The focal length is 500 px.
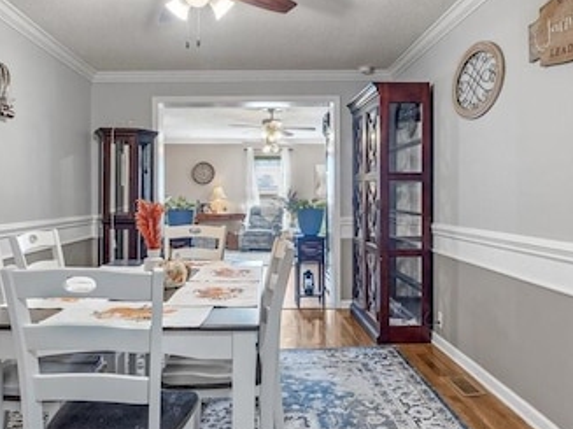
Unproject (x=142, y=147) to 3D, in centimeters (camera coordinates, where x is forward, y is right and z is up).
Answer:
(488, -143, 67)

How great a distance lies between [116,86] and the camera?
508 centimetres

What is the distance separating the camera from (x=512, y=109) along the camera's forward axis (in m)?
2.74

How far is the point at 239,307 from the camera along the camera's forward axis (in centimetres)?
179

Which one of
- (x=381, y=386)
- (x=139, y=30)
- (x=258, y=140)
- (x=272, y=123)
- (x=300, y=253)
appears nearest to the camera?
(x=381, y=386)

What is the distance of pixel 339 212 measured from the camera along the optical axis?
17.2 feet

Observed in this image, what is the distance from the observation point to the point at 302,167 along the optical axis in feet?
38.4

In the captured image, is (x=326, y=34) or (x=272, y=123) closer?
(x=326, y=34)

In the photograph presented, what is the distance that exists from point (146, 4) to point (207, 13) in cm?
43

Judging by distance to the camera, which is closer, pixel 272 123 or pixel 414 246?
pixel 414 246

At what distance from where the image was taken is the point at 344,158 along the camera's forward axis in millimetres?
5160

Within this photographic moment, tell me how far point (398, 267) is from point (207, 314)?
8.96ft

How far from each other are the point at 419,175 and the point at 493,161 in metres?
0.98

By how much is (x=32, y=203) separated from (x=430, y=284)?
3135mm

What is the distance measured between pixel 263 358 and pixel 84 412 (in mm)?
652

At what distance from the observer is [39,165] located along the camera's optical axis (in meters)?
3.88

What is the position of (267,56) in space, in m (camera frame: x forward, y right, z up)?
(4.50, -0.18, 1.45)

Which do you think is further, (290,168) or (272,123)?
(290,168)

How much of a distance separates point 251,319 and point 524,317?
66.8 inches

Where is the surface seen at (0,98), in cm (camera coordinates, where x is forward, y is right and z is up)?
(323, -190, 77)

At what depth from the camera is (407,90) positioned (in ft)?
12.8

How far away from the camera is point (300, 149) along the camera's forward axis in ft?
38.3

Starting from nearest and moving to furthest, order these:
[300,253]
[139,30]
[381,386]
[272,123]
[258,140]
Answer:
1. [381,386]
2. [139,30]
3. [300,253]
4. [272,123]
5. [258,140]
